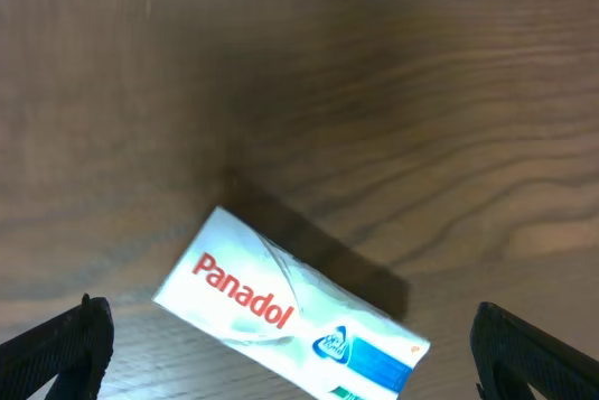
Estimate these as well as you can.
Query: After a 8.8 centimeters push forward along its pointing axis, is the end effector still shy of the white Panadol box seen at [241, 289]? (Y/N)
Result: N
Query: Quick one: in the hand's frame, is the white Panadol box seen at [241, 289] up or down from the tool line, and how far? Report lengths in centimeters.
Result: 3.1 down
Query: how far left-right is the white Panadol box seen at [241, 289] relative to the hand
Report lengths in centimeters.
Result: 2.2 to the left
